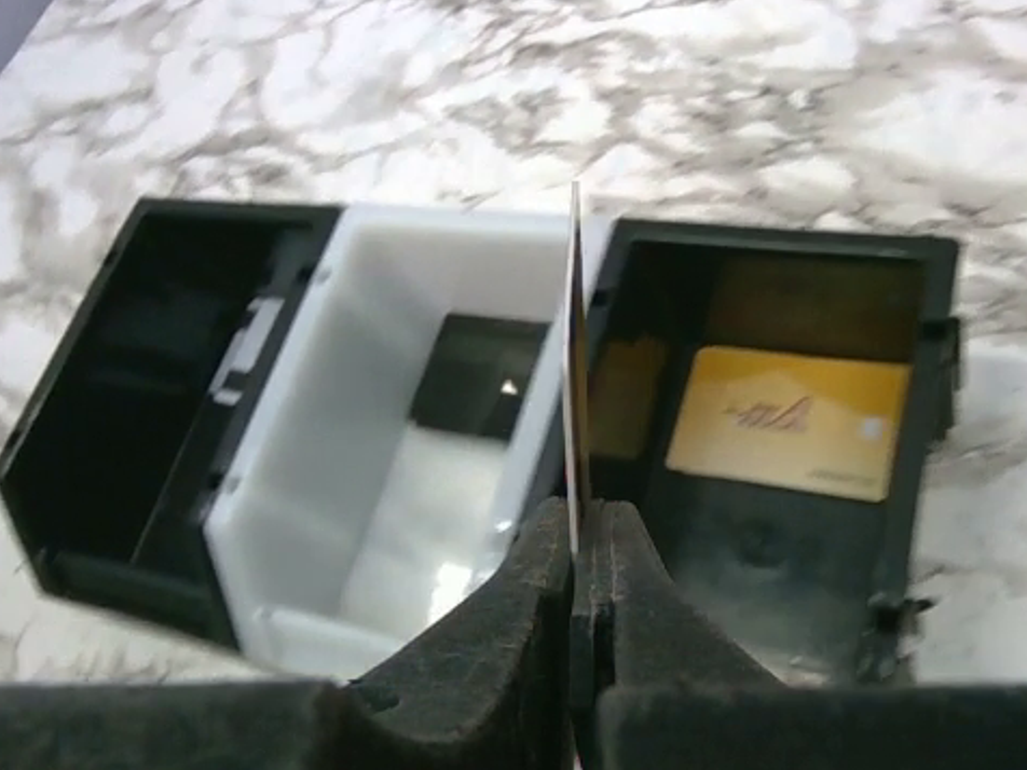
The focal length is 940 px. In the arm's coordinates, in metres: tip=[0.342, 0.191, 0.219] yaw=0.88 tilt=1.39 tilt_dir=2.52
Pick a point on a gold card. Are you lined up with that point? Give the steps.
Gold card: at (792, 417)
Spot straight below the gripper: (790, 727)
Gap right in the picture ~ 0.012 m
Gap up in the picture ~ 0.112 m
Picture right, in the arm's axes = (cos(yaw), sin(yaw)) = (cos(0.88), sin(0.88)) = (0.637, 0.771)
Picture up, in the arm's axes = (-sin(yaw), cos(yaw)) = (-0.771, 0.637)
Move = gap right * picture right + gap up * picture up = 0.012 * (0.637, 0.771) + 0.112 * (-0.771, 0.637) = (-0.079, 0.081) m
Goal = tip + move = (0.342, 0.191) + (-0.079, 0.081) = (0.263, 0.272) m
Distance to move = sqrt((-0.079)**2 + 0.081**2) = 0.113 m
Lined up (within 0.02 m)? 0.113 >= 0.02, so no
